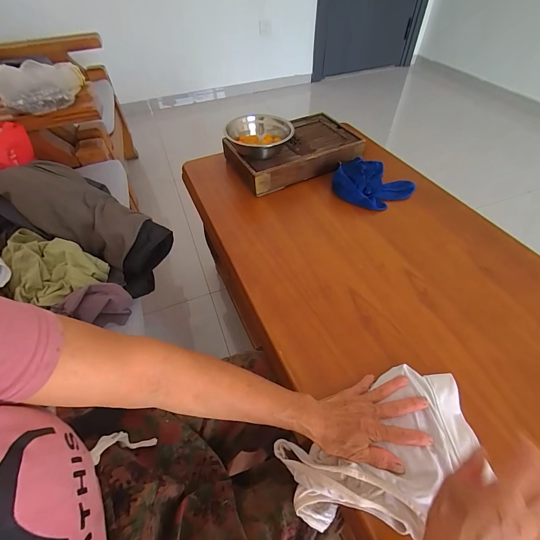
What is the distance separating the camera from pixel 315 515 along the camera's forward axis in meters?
0.36

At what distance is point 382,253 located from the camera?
585 millimetres

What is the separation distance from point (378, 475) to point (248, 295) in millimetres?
331

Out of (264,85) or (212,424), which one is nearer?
(212,424)

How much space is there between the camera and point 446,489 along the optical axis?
28.0 centimetres

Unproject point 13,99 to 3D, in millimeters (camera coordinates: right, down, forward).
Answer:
(-653, -435, 742)

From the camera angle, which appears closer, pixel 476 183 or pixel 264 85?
pixel 476 183

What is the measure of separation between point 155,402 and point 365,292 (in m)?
0.38

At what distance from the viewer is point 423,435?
0.36 meters

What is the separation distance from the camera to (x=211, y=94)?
2165 mm

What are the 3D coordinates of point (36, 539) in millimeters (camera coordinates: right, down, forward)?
(-144, 167, 180)

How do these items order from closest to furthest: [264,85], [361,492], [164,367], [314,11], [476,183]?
[164,367] → [361,492] → [314,11] → [476,183] → [264,85]

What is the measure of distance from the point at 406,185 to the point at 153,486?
2.399 feet

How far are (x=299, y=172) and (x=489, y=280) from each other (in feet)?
1.48

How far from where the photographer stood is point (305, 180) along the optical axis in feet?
2.43

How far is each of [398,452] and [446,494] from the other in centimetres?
7.9

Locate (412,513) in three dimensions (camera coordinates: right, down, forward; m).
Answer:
(0.155, 0.264, 0.317)

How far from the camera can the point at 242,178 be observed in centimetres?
80.8

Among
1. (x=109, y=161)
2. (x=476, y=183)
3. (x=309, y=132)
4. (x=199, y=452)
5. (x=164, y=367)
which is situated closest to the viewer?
(x=164, y=367)

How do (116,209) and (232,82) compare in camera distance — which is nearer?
(116,209)

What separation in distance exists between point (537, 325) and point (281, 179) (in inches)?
22.07

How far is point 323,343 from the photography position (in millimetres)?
470

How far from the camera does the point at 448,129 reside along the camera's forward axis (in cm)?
166.9
